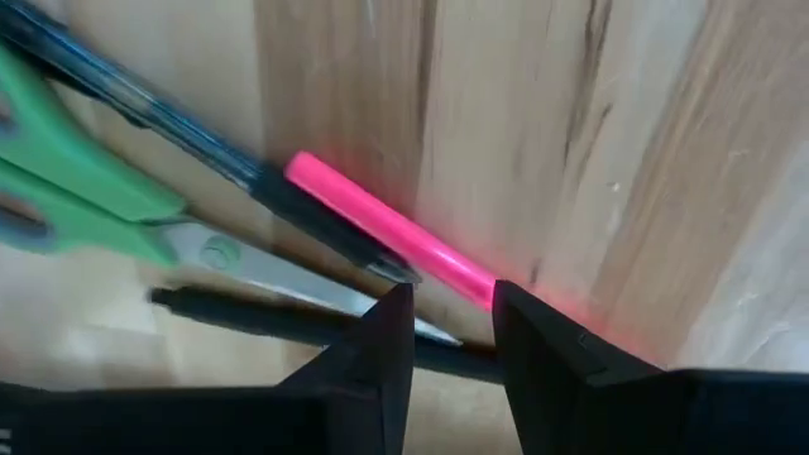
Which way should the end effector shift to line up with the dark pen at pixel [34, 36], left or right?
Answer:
Left
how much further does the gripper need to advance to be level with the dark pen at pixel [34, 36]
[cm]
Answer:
1.7 centimeters
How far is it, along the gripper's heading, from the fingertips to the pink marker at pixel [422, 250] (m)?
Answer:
0.012 meters
